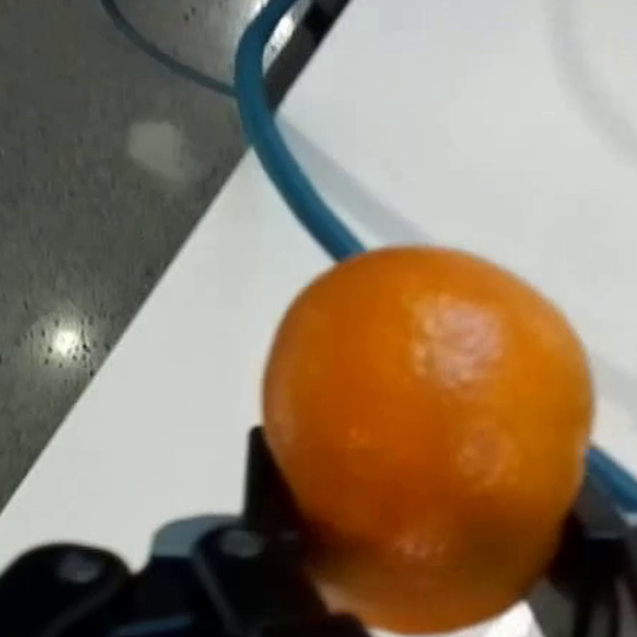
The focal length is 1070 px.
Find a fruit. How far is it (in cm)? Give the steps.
Position in the image: (431, 407)
Endpoints: (428, 246), (428, 634)
Span in pixels = 634 - 246 = 388 px
Physical span ≈ 5.6 cm
Depth = focal length * physical span / span in pixels = 1070 * 5.6 / 388 = 15.4 cm
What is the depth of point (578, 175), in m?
0.282
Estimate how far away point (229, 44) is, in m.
1.063
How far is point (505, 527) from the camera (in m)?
0.143
